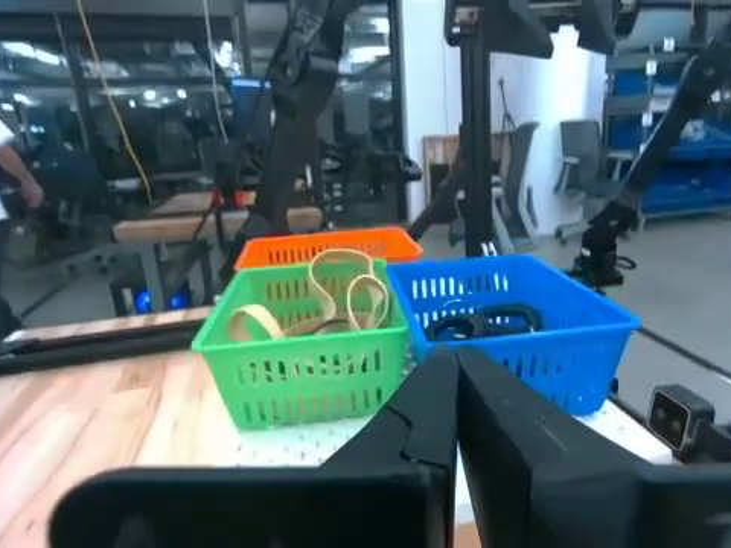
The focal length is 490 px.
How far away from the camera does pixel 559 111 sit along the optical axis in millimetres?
3834

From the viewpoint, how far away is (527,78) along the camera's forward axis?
12.277 feet

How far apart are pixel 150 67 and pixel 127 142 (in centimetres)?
65.5

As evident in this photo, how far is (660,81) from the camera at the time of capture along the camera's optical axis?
4328mm

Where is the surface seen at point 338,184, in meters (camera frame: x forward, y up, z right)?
(2.515, 0.449, -0.126)

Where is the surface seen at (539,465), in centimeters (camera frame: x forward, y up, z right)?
(5.6, -2.3, 2.1)

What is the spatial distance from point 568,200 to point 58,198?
4366 millimetres

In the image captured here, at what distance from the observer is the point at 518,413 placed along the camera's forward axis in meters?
0.070

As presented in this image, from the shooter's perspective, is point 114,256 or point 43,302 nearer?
point 43,302

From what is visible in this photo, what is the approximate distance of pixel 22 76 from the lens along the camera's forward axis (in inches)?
168.02

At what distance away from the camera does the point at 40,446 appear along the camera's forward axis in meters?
0.534

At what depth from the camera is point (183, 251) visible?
280.5 centimetres

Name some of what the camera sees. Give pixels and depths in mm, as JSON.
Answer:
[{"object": "trays", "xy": [545, 363], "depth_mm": 238}]

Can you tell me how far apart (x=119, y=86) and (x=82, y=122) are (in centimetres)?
43.8

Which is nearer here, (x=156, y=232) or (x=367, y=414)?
(x=367, y=414)

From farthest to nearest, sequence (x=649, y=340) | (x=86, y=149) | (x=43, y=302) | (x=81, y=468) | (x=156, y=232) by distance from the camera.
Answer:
(x=86, y=149)
(x=43, y=302)
(x=649, y=340)
(x=156, y=232)
(x=81, y=468)

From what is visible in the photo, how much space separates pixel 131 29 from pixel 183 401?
457.2 centimetres

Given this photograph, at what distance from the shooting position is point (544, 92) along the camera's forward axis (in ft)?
12.418
